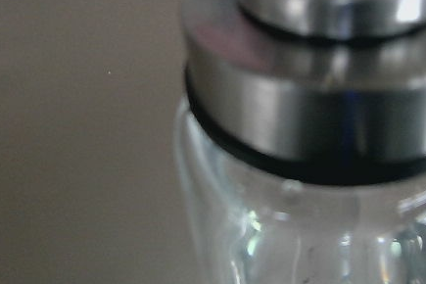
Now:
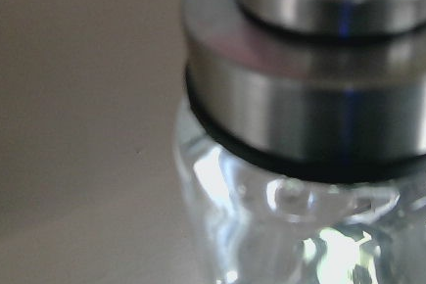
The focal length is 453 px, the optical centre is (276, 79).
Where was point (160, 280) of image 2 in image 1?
out of view
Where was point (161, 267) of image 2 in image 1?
out of view
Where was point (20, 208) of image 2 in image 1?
out of view
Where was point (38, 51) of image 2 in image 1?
[103, 139]
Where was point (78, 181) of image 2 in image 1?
[159, 266]
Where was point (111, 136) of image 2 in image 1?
[185, 215]
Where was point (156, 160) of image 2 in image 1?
hidden
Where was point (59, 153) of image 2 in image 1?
[136, 239]
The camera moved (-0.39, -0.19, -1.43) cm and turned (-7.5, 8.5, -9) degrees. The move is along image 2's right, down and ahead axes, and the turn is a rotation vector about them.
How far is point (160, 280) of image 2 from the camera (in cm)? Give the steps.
Same point in image 1: out of view, so can't triangulate
Depth ≈ 66.0 cm
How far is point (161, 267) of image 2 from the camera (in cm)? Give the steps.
Same point in image 1: out of view, so can't triangulate
Depth ≈ 63.1 cm
